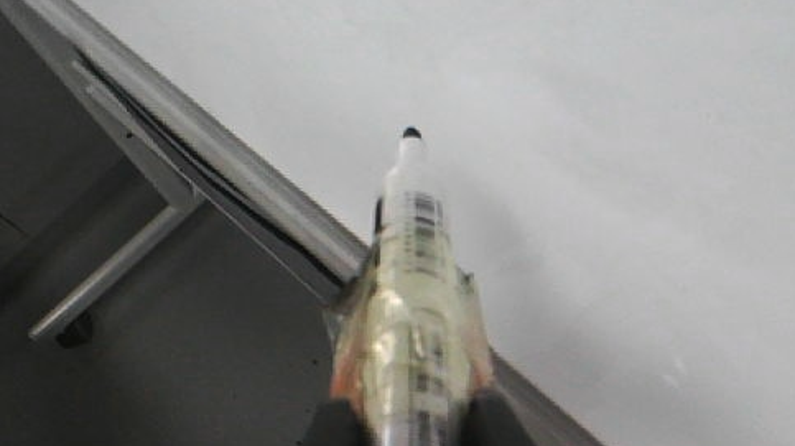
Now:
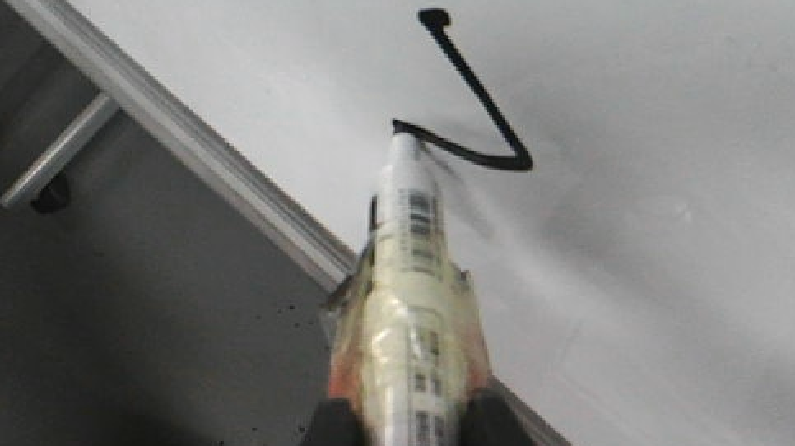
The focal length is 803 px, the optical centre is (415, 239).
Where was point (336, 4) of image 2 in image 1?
[422, 95]
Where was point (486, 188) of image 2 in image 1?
[525, 220]
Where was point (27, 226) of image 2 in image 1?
[48, 360]
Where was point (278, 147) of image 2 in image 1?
[363, 208]
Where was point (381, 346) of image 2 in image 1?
moved
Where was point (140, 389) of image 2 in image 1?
out of view
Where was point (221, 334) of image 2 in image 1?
out of view
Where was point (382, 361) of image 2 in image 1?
moved
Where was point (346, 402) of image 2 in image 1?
on the gripper
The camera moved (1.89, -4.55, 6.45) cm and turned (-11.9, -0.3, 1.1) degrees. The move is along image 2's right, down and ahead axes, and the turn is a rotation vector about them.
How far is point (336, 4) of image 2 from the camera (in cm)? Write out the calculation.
Same point in image 1: (422, 95)
Lens distortion: small
Corrected for the turn = (422, 95) rotated by (11.9, 0.3, -1.1) degrees = (422, -87)
Parallax in y = -87 − 4 = -91 px
Pixels from centre = -87 − 239 = -326 px
Depth = (focal length × move down − pixels from centre × move ahead) ÷ parallax = (803 × (-4.55) − (-326) × 6.45) ÷ (-91) = (-3653.65 − (-2102.7)) ÷ (-91) = -1550.95 ÷ (-91) = 17.0 cm
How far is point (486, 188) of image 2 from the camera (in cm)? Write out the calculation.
Same point in image 1: (525, 220)
Lens distortion: small
Corrected for the turn = (525, 220) rotated by (11.9, 0.3, -1.1) degrees = (530, 48)
Parallax in y = 48 − 188 = -140 px
Pixels from centre = 48 − 239 = -191 px
Depth = (focal length × move down − pixels from centre × move ahead) ÷ parallax = (803 × (-4.55) − (-191) × 6.45) ÷ (-140) = (-3653.65 − (-1231.95)) ÷ (-140) = -2421.7 ÷ (-140) = 17.3 cm
